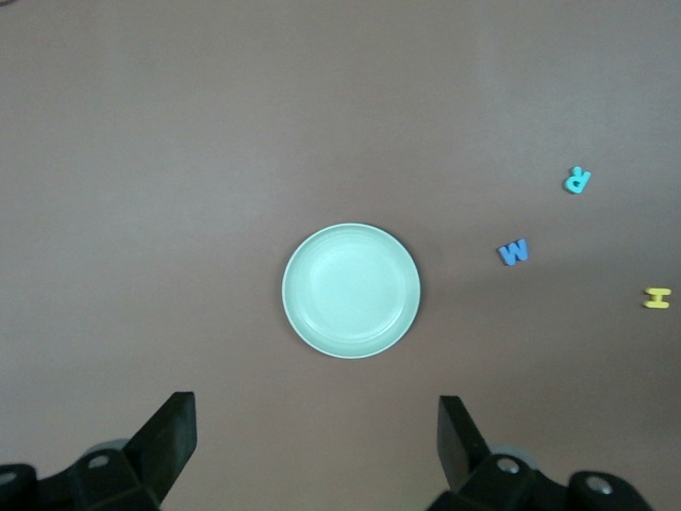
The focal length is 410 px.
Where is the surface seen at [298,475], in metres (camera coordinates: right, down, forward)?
(-0.073, 0.347, 0.661)

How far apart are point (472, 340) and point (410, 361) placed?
0.334 ft

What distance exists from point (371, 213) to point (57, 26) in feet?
1.71

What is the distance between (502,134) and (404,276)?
25.1 cm

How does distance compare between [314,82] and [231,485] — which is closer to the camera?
[314,82]

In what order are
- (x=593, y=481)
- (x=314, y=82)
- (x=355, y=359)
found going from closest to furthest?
(x=593, y=481) → (x=314, y=82) → (x=355, y=359)

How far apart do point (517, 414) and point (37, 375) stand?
75.6 cm

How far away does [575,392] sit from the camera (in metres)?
0.64

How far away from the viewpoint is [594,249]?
61.9 cm

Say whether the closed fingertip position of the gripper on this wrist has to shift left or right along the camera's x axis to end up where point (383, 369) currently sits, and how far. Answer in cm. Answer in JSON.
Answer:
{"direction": "right", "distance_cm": 7.2}

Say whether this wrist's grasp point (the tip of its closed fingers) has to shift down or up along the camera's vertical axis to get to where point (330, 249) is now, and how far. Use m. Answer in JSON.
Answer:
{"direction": "up", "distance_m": 0.078}

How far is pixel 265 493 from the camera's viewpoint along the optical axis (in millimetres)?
664

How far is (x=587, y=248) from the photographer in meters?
0.62

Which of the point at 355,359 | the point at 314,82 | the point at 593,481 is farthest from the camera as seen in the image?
the point at 355,359

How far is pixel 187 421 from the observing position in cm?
14.5

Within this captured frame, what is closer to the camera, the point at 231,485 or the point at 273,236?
the point at 273,236

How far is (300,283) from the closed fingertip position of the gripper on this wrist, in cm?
45.5

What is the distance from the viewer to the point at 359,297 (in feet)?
2.04

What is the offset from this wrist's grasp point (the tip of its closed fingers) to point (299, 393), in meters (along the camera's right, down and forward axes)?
(-0.059, 0.146, 0.481)

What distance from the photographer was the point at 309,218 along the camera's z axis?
614 mm

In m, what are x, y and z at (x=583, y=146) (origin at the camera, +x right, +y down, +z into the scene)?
(0.353, -0.167, 0.602)

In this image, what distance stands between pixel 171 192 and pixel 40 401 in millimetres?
395

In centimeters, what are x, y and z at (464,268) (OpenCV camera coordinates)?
(18.2, 1.3, 62.2)

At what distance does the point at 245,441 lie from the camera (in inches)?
25.73

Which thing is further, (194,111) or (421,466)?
(421,466)

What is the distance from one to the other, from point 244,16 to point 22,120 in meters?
0.36

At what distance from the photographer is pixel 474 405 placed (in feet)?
2.11
